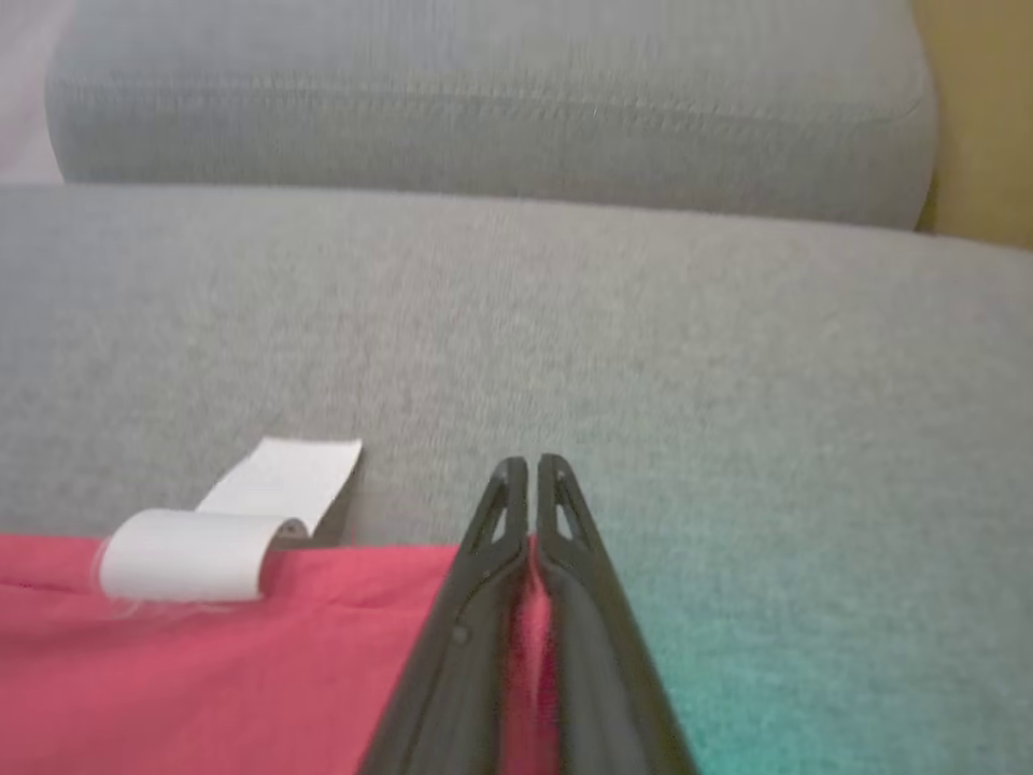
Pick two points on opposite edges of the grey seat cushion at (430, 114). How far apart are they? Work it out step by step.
Actual size ≈ 50.5 cm
Edges: (47, 114), (934, 114)
Apparent size = 934 − 47 = 887 px
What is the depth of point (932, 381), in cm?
14.9
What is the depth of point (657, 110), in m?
0.262
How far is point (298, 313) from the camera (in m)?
0.155
